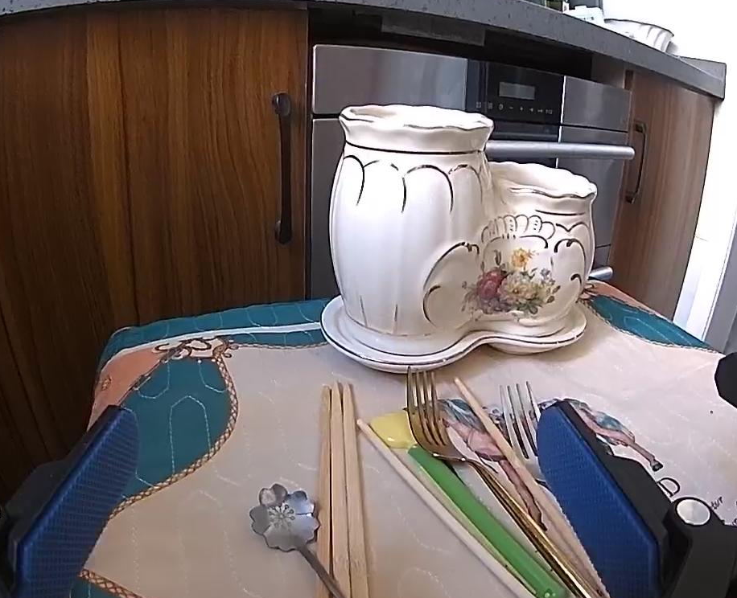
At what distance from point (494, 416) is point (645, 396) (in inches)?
4.28

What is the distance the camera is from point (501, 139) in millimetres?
613

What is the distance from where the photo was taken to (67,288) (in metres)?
0.42

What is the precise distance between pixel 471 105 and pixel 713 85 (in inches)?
29.69

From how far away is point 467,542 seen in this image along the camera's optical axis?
0.618 feet

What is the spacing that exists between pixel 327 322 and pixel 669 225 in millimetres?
970

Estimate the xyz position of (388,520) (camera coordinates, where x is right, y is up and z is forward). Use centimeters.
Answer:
(1.0, -9.6, 19.9)

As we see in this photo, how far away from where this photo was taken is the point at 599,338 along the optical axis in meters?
0.35

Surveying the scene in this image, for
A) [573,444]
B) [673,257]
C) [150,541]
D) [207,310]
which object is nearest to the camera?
[573,444]

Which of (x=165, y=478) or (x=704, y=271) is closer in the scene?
(x=165, y=478)

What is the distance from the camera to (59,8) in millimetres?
299

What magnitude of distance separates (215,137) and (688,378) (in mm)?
450

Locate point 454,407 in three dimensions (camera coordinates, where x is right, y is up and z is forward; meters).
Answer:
(0.049, -0.062, 0.275)

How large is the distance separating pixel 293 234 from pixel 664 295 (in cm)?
99.0

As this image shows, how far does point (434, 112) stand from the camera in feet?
0.94

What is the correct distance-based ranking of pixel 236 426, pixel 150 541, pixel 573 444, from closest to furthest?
1. pixel 573 444
2. pixel 150 541
3. pixel 236 426

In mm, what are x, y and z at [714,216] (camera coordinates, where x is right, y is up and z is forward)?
(855, 188, 990)

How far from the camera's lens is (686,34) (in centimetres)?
90.6

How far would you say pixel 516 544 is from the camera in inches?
7.33

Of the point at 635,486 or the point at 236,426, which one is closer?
the point at 635,486

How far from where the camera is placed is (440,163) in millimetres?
237

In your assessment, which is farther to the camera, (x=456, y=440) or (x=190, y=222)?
(x=190, y=222)

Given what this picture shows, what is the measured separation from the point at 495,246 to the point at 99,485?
0.762 feet
